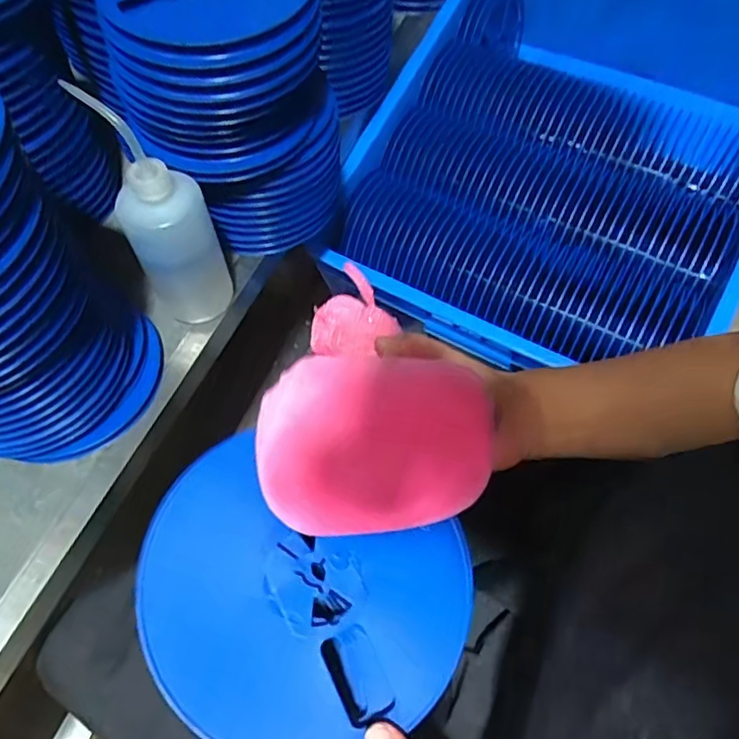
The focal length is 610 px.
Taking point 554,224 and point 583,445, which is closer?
point 583,445

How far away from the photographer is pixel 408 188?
0.76m

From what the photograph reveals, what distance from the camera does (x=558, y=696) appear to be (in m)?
0.28

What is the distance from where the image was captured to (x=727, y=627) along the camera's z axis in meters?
0.21

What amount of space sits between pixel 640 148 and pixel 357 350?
0.59 meters

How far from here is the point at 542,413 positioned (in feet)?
1.22

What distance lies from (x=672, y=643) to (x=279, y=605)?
18.6 centimetres

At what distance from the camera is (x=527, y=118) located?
780 millimetres

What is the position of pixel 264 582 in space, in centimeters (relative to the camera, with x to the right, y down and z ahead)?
(-5.6, 11.3, 32.3)

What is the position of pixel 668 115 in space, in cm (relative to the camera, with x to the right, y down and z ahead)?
(37.0, -31.4, 75.3)

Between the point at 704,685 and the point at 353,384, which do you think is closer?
the point at 704,685

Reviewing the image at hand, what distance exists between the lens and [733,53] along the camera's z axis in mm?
818

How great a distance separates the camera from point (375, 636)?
12.80 inches

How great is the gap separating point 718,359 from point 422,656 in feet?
0.84

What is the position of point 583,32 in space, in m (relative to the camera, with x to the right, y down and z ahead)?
(0.312, -0.492, 0.889)

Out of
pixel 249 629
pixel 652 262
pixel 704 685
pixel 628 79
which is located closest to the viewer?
pixel 704 685

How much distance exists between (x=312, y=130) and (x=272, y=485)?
1.286 feet

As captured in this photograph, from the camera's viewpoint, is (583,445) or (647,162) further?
(647,162)

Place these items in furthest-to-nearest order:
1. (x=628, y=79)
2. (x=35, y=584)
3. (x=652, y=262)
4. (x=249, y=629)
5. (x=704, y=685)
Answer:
1. (x=628, y=79)
2. (x=652, y=262)
3. (x=35, y=584)
4. (x=249, y=629)
5. (x=704, y=685)

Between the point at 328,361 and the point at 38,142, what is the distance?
1.540ft

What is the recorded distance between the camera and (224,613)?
311 millimetres

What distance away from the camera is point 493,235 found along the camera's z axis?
752 mm

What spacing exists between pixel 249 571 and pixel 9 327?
265 mm
